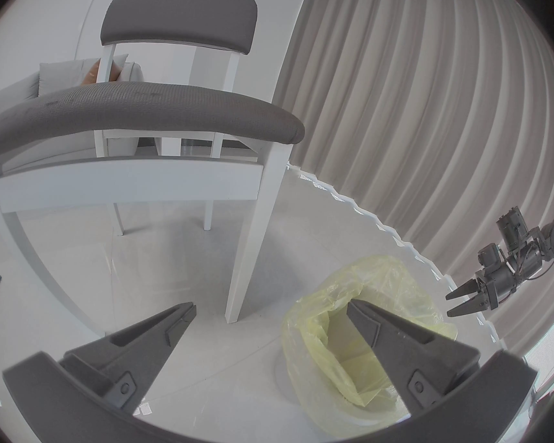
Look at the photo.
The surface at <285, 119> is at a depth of 0.13 m.
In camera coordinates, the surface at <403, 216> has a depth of 1.07 m.
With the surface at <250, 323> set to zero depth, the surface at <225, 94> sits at -0.29 m.
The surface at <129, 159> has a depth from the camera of 0.10 m.
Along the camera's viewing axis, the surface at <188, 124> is 0.10 m out.
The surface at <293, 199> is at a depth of 1.10 m.
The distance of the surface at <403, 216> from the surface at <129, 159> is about 1.43 m.
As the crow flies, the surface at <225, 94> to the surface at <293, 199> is 1.01 m.
